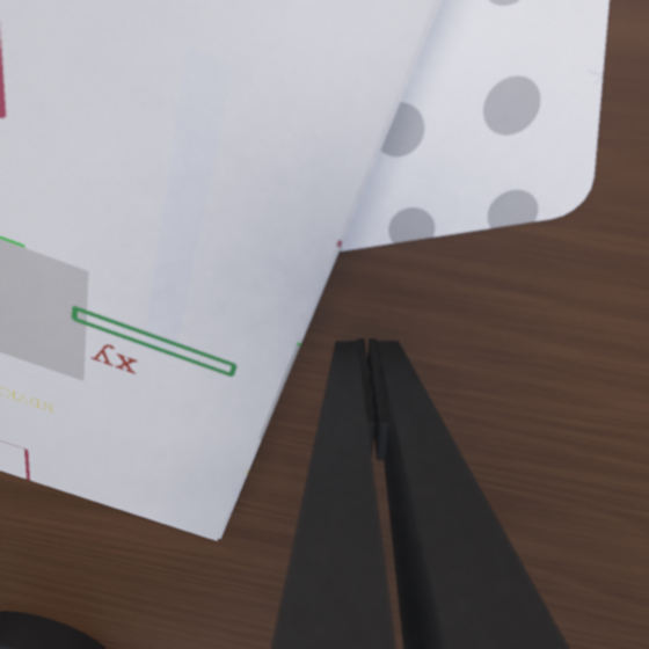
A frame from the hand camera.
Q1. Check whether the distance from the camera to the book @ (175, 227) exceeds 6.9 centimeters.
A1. yes

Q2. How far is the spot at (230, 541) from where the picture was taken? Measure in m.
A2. 0.203 meters

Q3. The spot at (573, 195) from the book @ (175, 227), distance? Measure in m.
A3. 0.087 meters

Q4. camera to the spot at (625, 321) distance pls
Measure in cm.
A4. 11.7 centimeters

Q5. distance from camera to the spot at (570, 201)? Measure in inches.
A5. 4.0 inches

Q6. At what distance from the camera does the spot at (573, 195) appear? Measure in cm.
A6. 10.0 centimeters

